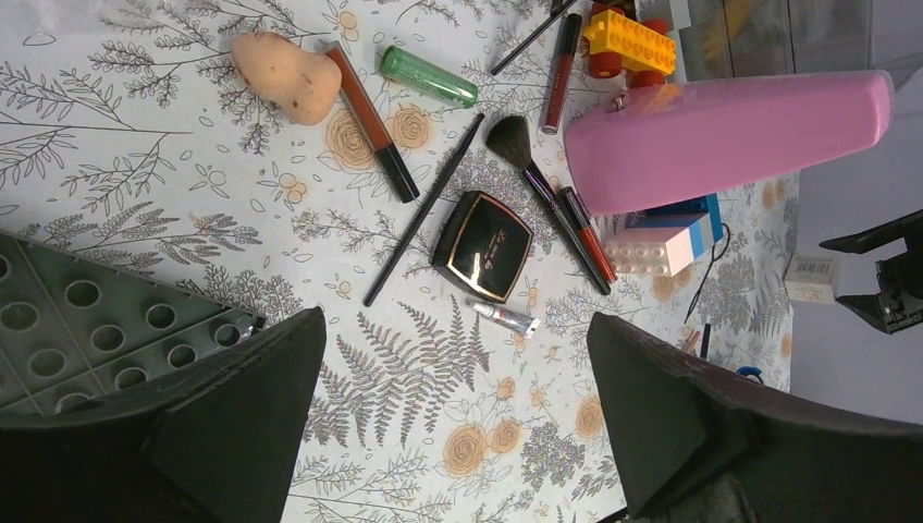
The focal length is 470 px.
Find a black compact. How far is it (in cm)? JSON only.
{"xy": [485, 240], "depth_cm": 33.2}
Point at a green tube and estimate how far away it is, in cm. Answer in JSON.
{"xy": [408, 70], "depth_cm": 29.3}
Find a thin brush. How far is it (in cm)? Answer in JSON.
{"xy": [507, 138], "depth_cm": 34.6}
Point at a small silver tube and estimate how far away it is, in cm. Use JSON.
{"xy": [517, 321], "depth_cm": 36.6}
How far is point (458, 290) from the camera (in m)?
0.345
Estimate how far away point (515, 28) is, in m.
0.365
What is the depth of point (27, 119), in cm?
20.3
